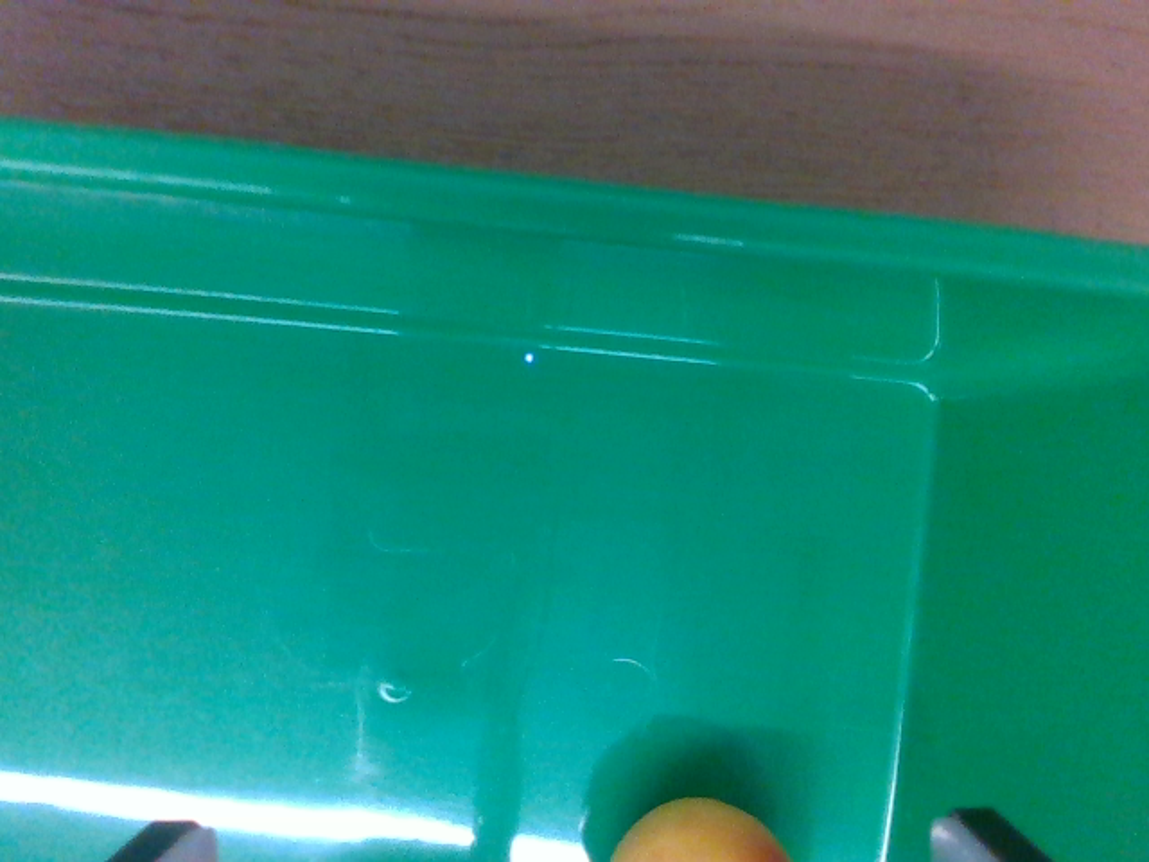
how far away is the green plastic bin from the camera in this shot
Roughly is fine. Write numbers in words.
thirty-five centimetres

